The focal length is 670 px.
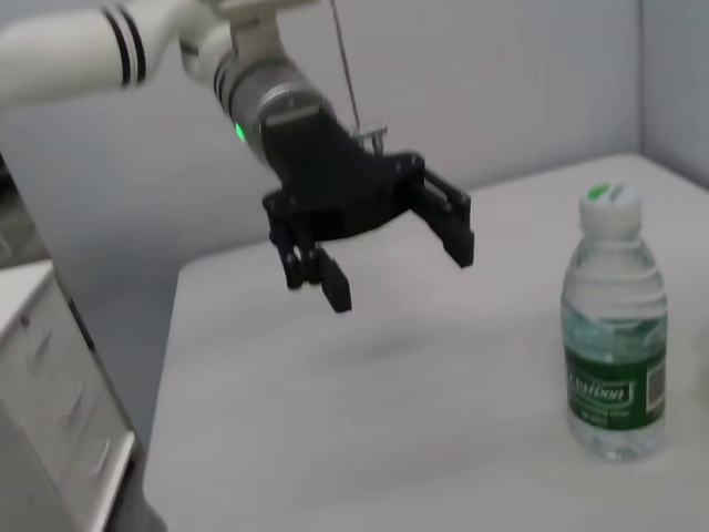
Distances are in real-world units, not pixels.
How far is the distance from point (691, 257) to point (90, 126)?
0.65m

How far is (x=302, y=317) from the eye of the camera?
65.9 cm

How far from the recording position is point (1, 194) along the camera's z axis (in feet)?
9.66

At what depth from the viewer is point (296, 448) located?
1.622 ft

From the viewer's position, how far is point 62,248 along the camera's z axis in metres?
0.83

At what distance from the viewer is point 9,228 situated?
250.8 centimetres

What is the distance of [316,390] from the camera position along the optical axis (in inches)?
21.71

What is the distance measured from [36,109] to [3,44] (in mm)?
362

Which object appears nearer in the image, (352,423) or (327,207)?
(327,207)

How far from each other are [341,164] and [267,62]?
0.11m

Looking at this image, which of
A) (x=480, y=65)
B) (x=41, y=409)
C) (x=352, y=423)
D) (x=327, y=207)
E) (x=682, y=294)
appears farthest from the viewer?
(x=41, y=409)

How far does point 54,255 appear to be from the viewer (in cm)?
83.4

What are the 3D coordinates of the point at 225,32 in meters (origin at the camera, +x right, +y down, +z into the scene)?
(-0.094, -0.161, 0.464)

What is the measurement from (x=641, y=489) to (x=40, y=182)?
702mm

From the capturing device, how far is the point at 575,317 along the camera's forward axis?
0.39 meters

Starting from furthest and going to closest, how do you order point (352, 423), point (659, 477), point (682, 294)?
point (682, 294)
point (352, 423)
point (659, 477)

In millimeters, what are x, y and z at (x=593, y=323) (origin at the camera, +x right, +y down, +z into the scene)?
(132, 32, 385)

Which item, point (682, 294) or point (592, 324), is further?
point (682, 294)

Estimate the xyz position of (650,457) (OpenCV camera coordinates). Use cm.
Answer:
(18.1, 11.9, 42.4)

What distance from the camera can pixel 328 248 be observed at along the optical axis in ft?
2.58

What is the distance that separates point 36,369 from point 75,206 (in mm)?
357

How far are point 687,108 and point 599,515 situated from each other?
53.7 centimetres
